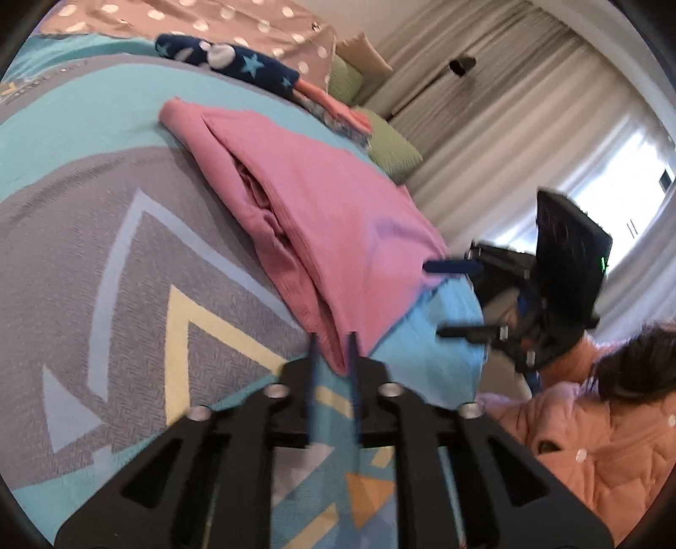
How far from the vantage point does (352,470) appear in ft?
0.299

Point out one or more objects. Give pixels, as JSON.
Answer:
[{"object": "bed", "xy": [84, 236]}]

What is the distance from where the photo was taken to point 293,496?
2.75 inches

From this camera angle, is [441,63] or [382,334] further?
[441,63]

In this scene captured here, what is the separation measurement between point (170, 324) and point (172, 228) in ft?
0.163

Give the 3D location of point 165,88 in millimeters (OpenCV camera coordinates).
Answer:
(-180, -197, 176)

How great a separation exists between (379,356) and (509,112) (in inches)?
64.05

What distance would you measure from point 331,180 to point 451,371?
0.707 feet

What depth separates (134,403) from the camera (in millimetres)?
60

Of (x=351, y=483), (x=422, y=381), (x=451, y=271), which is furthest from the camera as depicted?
(x=451, y=271)

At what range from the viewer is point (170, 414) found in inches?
2.60

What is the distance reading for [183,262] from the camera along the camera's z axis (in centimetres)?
10.2

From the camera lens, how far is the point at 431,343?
20.3cm

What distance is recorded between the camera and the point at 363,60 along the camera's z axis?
117.9 cm

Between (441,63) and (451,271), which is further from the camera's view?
(441,63)

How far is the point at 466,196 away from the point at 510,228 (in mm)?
312

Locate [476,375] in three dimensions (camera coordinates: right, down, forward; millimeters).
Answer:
(139, 100, 216)

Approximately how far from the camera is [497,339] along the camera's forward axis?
0.483 feet
